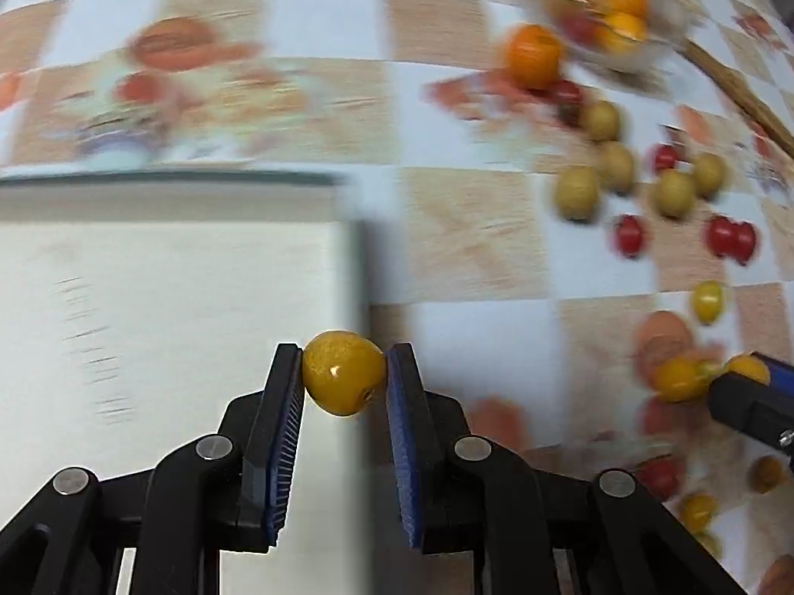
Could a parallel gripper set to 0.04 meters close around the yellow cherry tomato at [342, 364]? Yes
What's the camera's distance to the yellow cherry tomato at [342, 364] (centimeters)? 11.1 centimeters or so.
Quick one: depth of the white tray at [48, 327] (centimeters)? The depth is 16.4 centimeters.
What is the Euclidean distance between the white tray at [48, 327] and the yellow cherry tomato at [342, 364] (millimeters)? 132 millimeters or so.
